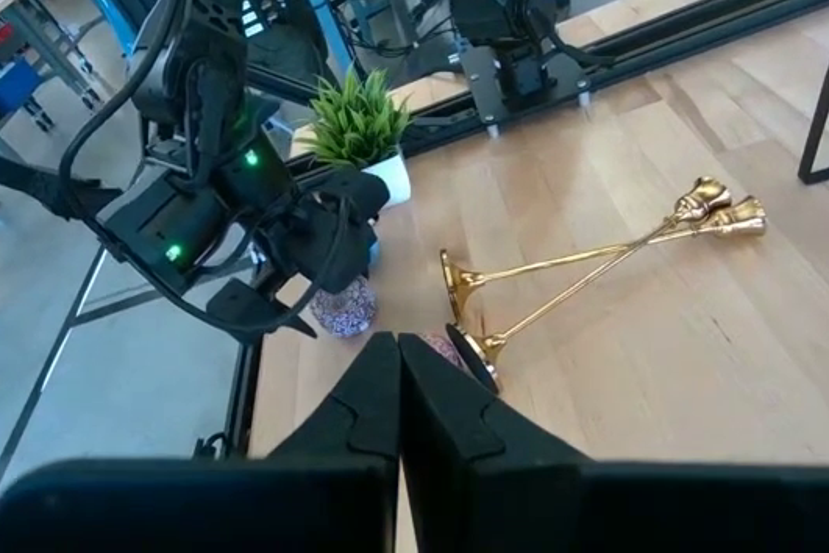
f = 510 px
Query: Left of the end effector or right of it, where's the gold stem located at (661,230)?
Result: It's right for the gold stem located at (661,230).
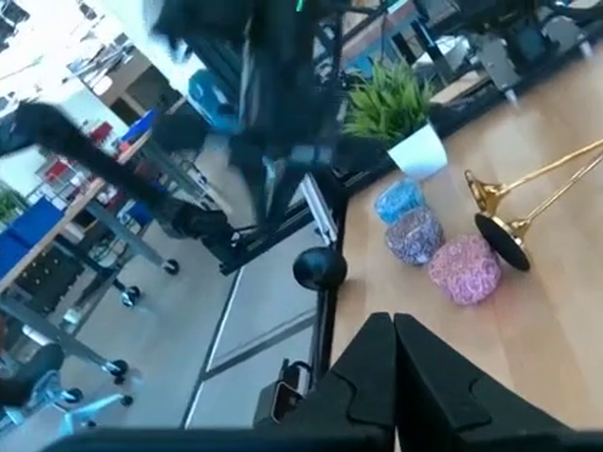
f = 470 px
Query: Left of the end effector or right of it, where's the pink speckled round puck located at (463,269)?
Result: It's right for the pink speckled round puck located at (463,269).
